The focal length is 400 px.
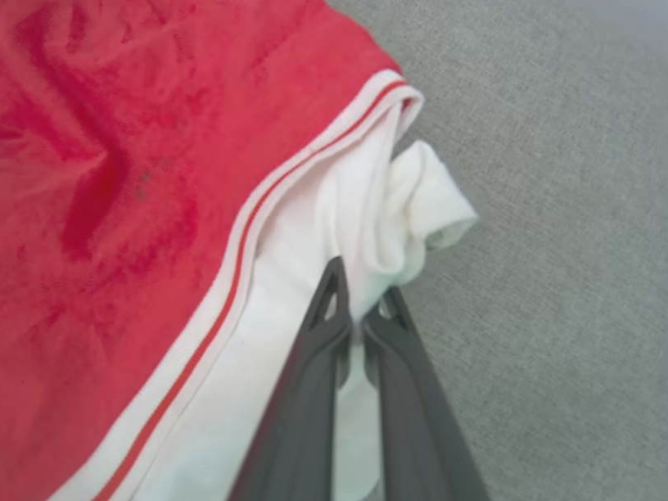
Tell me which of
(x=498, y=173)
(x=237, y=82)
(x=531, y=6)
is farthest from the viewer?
(x=531, y=6)

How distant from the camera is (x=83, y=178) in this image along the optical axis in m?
0.150

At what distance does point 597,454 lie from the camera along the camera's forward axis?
0.170 meters

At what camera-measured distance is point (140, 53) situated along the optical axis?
0.161 m

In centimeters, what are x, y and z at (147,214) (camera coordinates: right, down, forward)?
(-6.9, -1.4, 15.1)

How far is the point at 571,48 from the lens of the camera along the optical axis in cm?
20.5

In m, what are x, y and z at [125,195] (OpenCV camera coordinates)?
(-0.078, -0.021, 0.153)

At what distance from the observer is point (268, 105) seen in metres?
0.150

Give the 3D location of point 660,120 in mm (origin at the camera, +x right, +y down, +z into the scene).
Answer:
(178, -71, 204)

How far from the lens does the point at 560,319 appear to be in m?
0.177

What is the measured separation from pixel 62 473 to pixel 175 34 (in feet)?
0.554

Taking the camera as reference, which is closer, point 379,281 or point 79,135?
point 379,281

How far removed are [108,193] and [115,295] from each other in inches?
1.52

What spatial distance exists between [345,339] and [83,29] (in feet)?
0.561

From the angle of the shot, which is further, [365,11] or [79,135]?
[365,11]

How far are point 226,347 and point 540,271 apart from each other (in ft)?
0.459

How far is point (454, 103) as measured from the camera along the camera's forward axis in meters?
0.188

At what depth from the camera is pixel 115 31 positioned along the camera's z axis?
6.43 inches

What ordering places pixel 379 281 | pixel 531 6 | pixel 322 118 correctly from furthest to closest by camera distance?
pixel 531 6 → pixel 322 118 → pixel 379 281

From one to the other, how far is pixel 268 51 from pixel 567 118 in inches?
5.90

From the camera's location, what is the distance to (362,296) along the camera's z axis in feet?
0.287

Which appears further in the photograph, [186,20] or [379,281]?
[186,20]
